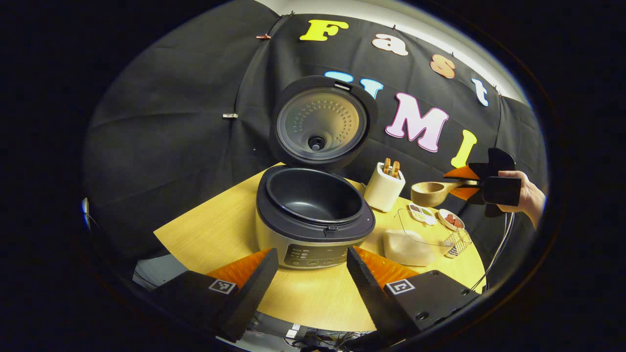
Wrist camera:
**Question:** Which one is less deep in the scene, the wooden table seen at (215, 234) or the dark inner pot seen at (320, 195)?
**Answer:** wooden table

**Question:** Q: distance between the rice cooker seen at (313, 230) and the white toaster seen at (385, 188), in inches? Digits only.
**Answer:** 17.1

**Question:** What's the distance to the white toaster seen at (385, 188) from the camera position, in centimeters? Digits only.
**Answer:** 54.8

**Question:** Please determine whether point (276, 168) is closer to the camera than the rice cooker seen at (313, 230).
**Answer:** no

